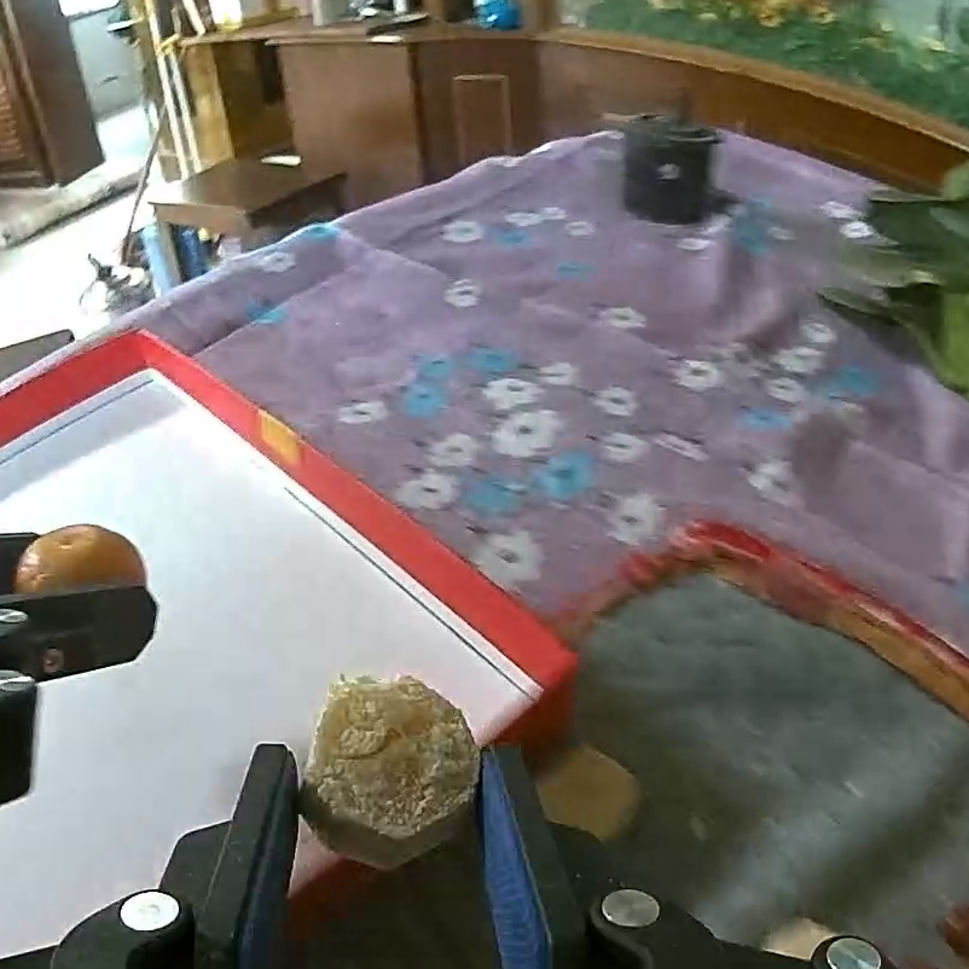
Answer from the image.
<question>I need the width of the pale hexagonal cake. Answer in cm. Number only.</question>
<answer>2.6</answer>
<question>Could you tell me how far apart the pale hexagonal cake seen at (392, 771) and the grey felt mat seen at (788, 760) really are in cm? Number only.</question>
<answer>12.7</answer>
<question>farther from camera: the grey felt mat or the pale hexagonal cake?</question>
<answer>grey felt mat</answer>
